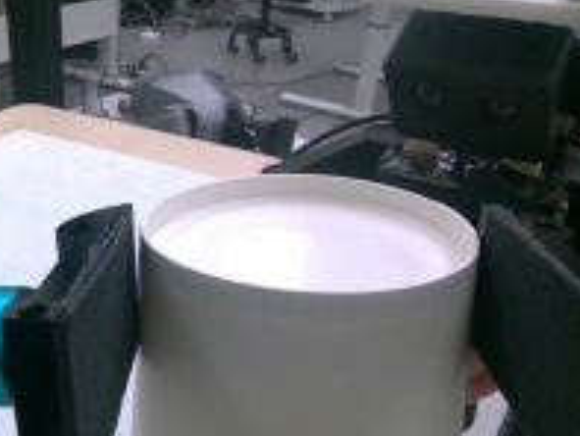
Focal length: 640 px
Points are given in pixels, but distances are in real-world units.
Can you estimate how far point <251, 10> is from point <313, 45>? About 45 cm
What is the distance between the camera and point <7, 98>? About 229 cm
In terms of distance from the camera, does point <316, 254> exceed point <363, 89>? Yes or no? No
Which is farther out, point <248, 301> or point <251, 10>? Point <251, 10>
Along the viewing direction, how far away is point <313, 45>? About 378 cm
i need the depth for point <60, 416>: About 7 cm
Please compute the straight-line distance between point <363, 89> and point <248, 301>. About 270 cm
